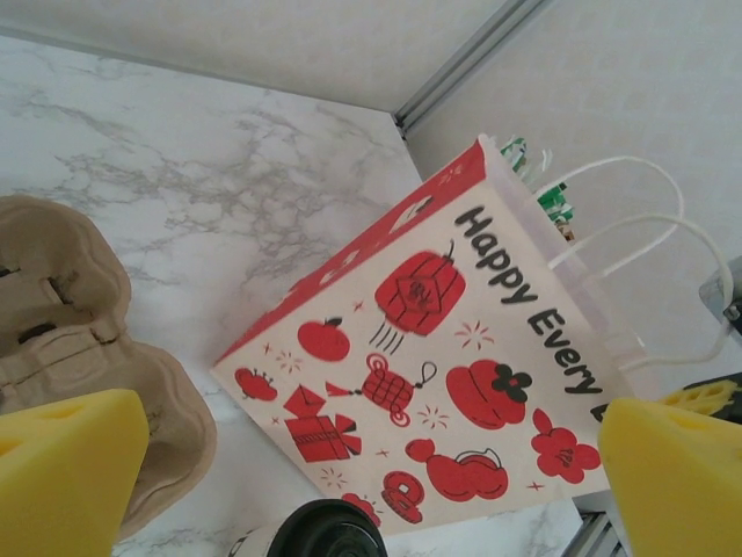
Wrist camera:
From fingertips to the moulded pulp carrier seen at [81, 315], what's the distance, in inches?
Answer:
11.7 inches.
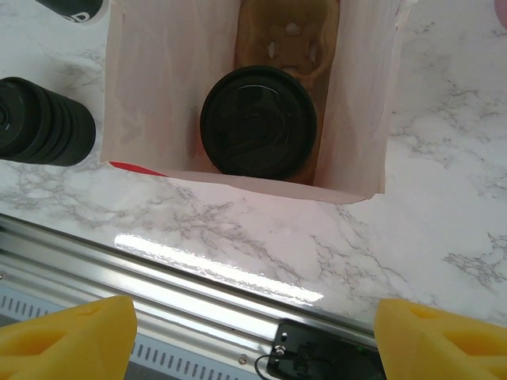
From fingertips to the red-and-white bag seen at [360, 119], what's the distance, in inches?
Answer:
4.7 inches.
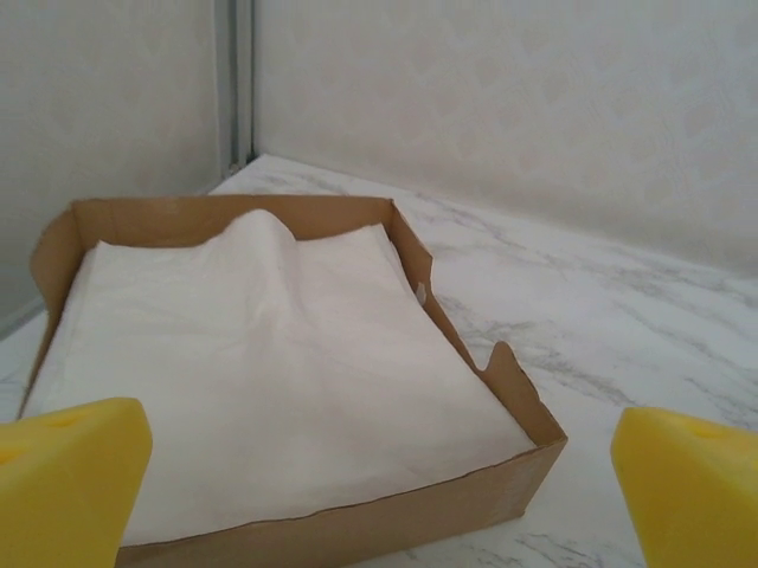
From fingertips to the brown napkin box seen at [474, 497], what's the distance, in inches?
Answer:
4.1 inches.
